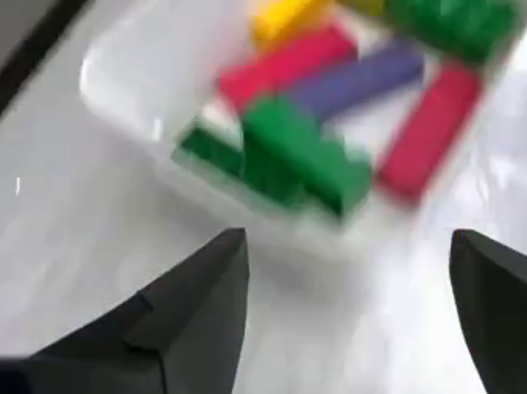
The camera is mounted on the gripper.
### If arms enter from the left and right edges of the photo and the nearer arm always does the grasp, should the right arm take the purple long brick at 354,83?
Yes.

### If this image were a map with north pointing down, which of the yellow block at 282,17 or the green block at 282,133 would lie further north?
The green block.

